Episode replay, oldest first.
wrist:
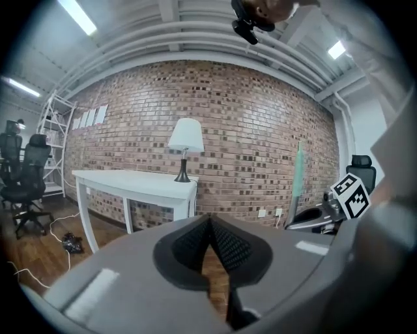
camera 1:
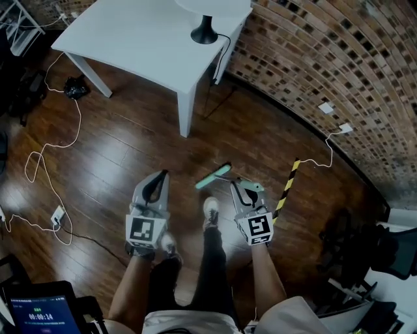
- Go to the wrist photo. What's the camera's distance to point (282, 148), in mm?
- 1014mm
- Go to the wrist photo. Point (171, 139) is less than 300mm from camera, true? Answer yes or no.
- no
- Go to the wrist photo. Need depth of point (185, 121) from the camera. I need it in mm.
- 503mm
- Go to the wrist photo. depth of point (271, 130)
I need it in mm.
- 1011mm
